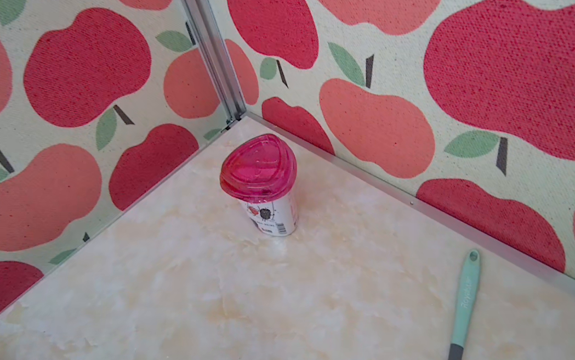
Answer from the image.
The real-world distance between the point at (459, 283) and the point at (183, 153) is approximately fifty-four centimetres.
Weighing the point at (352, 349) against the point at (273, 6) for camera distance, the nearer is the point at (352, 349).
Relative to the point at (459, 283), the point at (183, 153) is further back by thirty-three centimetres.
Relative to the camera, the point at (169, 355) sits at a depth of forty-three centimetres.
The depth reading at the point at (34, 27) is forty-nine centimetres.
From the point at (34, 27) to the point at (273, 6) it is thirty-two centimetres.
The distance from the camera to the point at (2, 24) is forty-seven centimetres.
